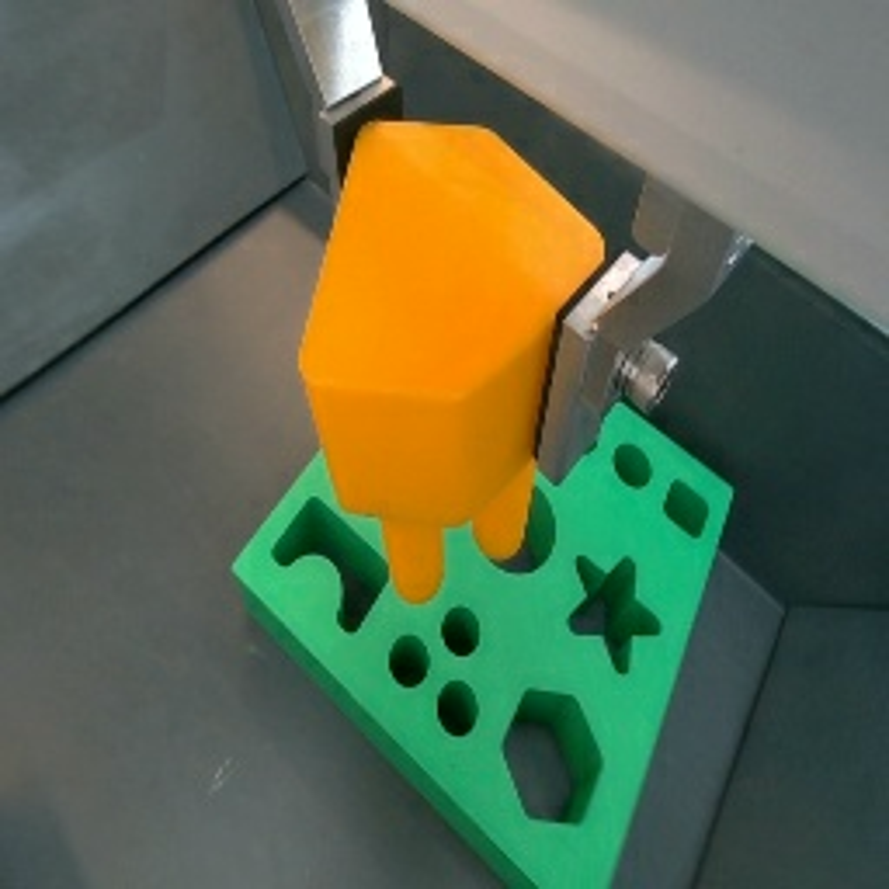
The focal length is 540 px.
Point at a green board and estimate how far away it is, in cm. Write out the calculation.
Pixel: (567, 654)
Edge pixels: (380, 749), (685, 460)
Span in pixels = √((685 − 380)² + (749 − 460)²) = 420 px
Physical span ≈ 24.2 cm
Distance = focal length × physical span / span in pixels = 540 × 24.2 / 420 = 31.1 cm
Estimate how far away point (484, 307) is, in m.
0.110
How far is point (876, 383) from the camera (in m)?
0.305
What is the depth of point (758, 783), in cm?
31.7
